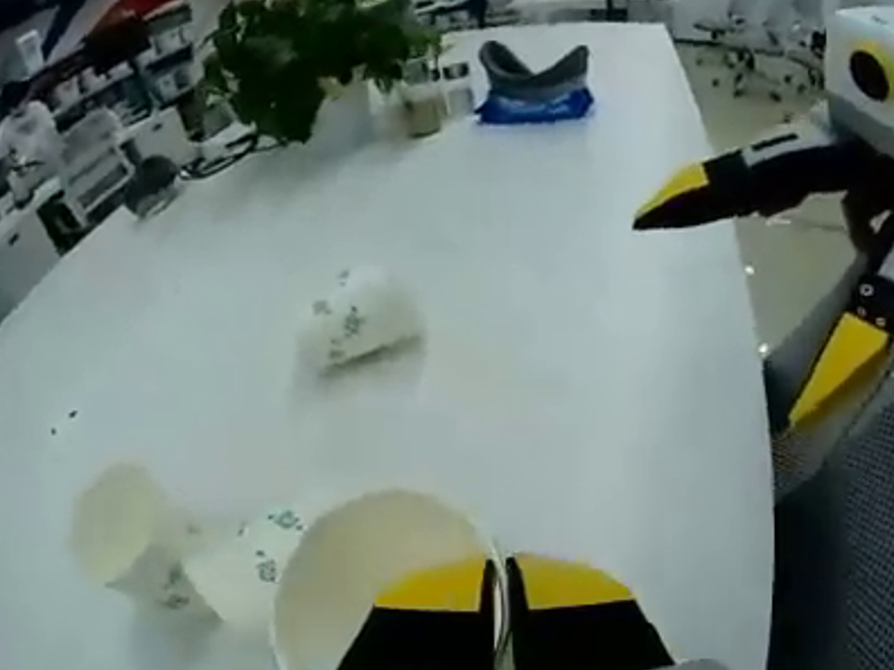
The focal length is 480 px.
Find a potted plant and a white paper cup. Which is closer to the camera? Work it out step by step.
Potted plant: pixel (290, 53), depth ≈ 52.7 cm
White paper cup: pixel (364, 316), depth ≈ 31.5 cm
Depths: 31.5 < 52.7
Closer to the camera: white paper cup
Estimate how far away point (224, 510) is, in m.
0.264
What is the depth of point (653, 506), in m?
0.237
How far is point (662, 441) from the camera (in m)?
0.266
